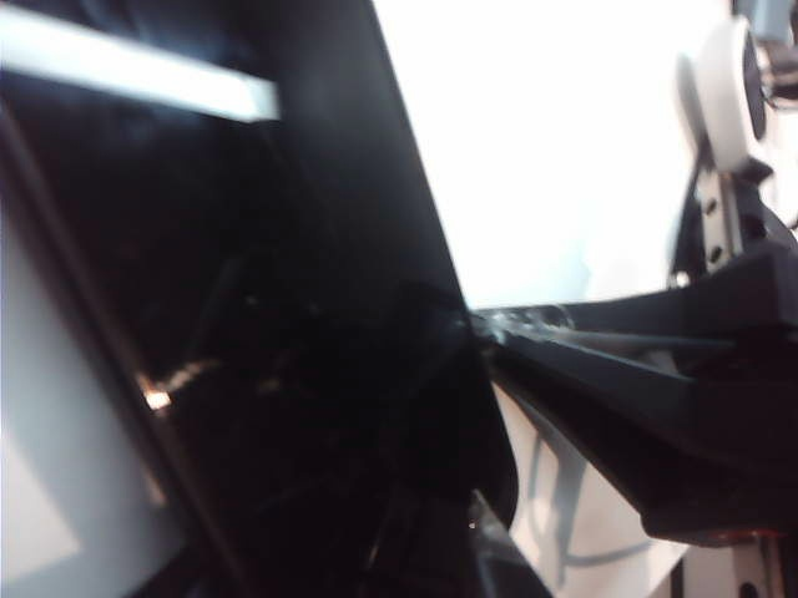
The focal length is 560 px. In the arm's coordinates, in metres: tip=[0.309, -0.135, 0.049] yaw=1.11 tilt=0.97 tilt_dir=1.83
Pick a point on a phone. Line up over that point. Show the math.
Phone: pixel (287, 324)
Spot straight below the gripper: (296, 506)
Offset right in the picture ≈ -0.003 m
Offset up in the picture ≈ 0.034 m
Picture right, in the arm's axes = (cos(yaw), sin(yaw)) = (cos(1.11), sin(1.11)) = (0.445, 0.896)
Picture up, in the arm's axes = (-sin(yaw), cos(yaw)) = (-0.896, 0.445)
Move = offset right × picture right + offset up × picture up = -0.003 × (0.445, 0.896) + 0.034 × (-0.896, 0.445) = (-0.032, 0.012) m
Goal = tip + move = (0.309, -0.135) + (-0.032, 0.012) = (0.277, -0.123) m
Distance to move = √((-0.032)² + 0.012²) = 0.034 m
Already lined up (within 0.02 m)? 0.034 ≥ 0.02, so no
